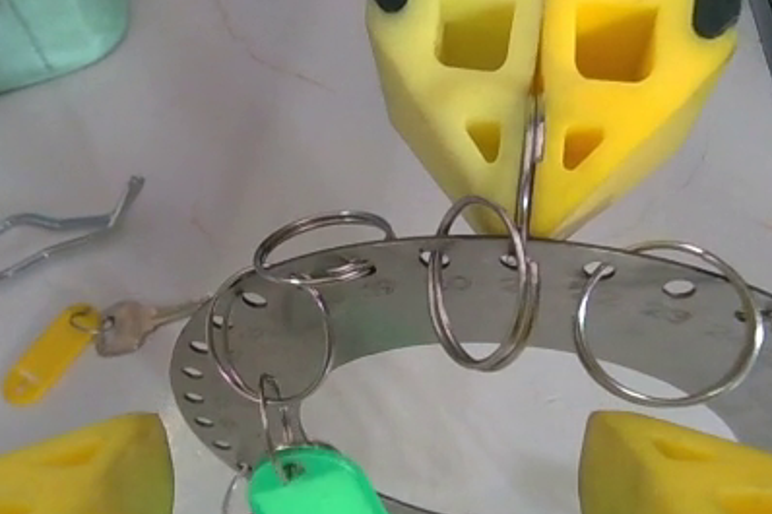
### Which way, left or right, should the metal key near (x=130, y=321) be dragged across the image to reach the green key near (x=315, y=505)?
right

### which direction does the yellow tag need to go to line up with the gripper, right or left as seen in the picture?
right

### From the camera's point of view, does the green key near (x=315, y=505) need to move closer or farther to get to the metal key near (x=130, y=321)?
farther

